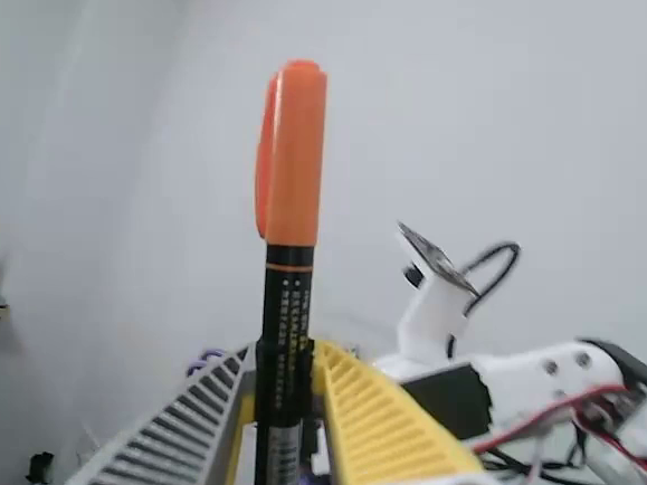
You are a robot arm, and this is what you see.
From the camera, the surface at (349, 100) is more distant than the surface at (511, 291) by 0.22 meters.
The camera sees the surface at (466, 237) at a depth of 0.77 meters.
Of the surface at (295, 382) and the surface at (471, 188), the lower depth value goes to the surface at (295, 382).
